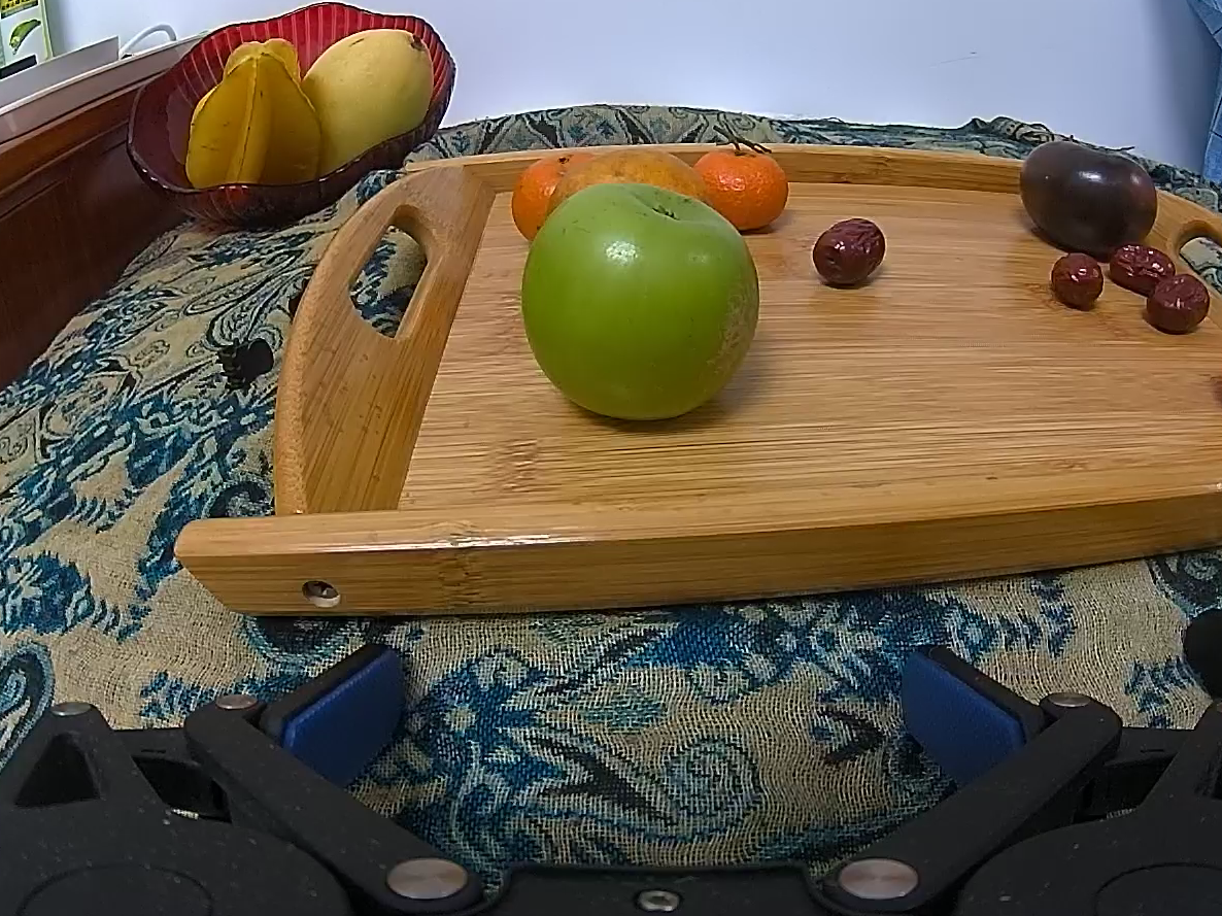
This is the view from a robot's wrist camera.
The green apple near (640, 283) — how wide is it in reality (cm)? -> ~5.8 centimeters
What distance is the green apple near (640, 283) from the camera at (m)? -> ~0.171 meters
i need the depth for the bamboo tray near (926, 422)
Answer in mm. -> ~204 millimeters
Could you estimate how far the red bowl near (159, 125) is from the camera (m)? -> ~0.394 meters
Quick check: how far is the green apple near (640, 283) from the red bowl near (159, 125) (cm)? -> ~43.7 centimeters
